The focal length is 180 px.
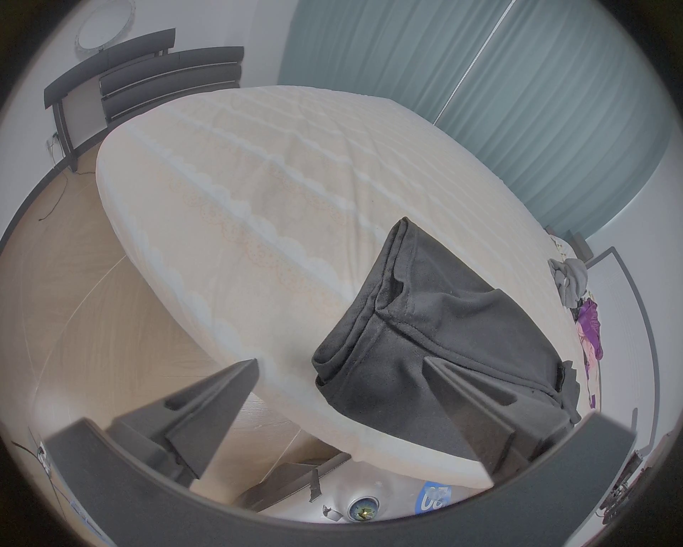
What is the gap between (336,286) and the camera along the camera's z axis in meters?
0.135

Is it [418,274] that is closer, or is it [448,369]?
[448,369]

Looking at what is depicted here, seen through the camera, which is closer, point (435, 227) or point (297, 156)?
point (297, 156)

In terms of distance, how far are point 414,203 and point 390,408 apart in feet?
0.768

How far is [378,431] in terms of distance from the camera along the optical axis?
98mm

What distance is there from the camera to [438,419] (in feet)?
0.350

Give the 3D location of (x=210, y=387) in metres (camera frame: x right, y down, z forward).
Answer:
(-0.053, 0.046, 0.058)

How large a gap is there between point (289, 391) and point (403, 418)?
80 mm

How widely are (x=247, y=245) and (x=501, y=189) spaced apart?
1.010 m

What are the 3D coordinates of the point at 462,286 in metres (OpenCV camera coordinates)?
(0.133, 0.014, 0.178)

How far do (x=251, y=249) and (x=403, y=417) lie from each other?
0.525 ft

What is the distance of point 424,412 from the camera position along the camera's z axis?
0.107 meters

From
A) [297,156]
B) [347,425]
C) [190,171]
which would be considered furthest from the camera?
[297,156]

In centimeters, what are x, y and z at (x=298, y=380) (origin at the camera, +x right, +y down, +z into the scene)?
(-2.5, 6.5, 10.1)

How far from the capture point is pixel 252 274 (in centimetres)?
11.8

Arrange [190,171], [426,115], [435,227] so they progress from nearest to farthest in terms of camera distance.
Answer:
[190,171] < [435,227] < [426,115]

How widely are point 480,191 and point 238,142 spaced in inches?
22.63

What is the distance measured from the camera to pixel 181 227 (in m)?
0.114

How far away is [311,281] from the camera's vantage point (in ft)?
0.426

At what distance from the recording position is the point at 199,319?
100 millimetres

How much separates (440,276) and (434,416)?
0.412 feet

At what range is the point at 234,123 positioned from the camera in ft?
0.660

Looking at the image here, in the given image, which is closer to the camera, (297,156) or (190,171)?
(190,171)
